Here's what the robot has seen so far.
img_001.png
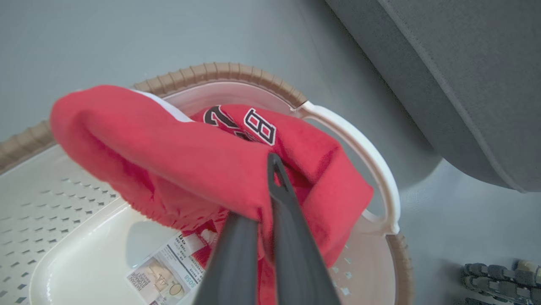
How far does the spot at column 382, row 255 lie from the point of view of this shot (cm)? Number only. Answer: 14.9
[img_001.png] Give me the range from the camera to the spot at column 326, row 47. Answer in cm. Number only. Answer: 40.1
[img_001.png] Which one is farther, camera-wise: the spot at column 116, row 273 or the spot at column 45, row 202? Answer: spot at column 116, row 273
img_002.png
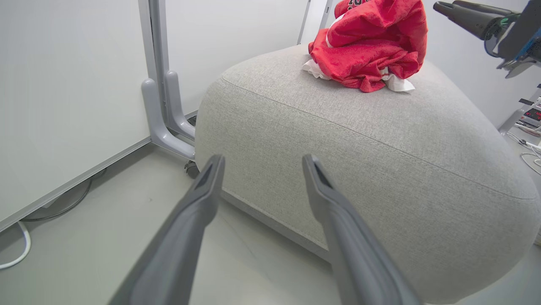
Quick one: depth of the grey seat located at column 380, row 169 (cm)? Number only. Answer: 26.8
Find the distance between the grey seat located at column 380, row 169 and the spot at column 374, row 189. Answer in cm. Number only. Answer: 2.8
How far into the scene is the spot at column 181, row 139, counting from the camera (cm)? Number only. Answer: 64.5
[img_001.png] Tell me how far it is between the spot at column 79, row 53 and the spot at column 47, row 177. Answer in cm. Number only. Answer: 21.8
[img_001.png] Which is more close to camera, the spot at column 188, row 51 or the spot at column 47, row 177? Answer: spot at column 47, row 177
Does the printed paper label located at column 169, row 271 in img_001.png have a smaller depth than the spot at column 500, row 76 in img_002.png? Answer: Yes
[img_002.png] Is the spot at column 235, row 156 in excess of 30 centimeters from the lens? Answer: Yes
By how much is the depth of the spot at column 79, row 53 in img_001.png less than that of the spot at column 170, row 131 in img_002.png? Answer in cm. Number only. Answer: 40.3
